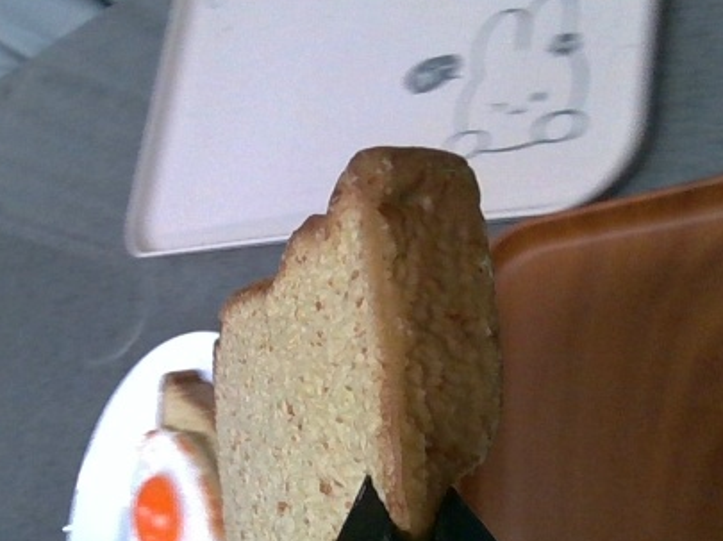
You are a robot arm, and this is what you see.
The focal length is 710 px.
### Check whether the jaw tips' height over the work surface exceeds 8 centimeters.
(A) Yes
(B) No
(A) Yes

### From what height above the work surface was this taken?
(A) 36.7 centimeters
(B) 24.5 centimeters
(B) 24.5 centimeters

